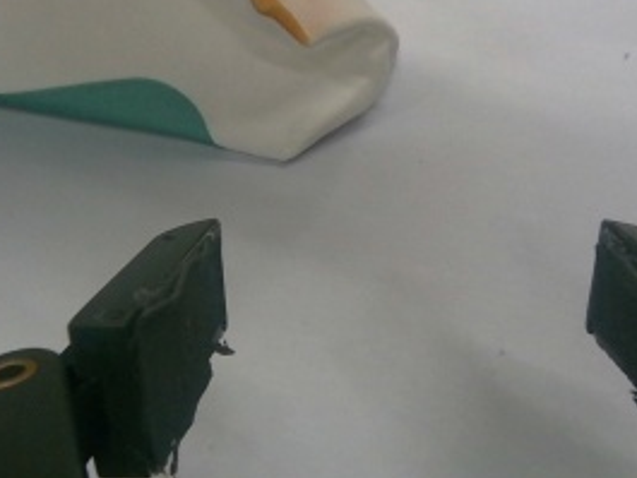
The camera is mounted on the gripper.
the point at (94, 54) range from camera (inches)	6.9
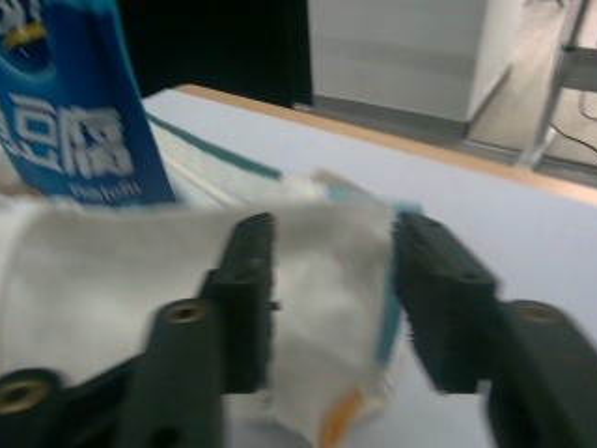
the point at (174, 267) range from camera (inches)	7.3
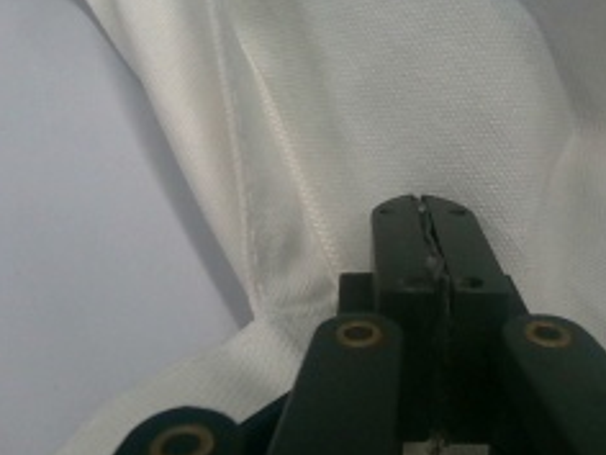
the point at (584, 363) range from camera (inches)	2.5
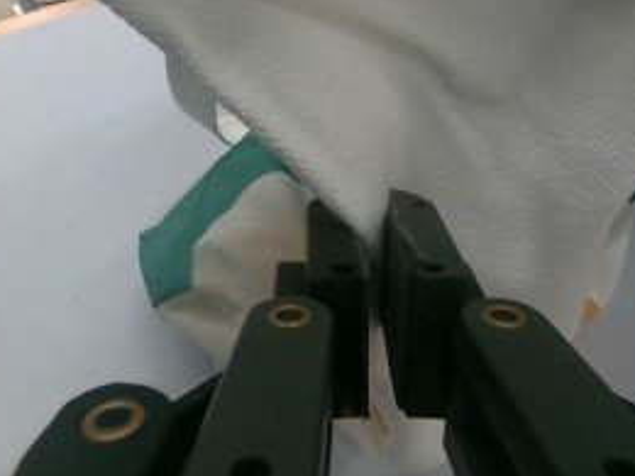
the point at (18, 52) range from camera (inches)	13.6
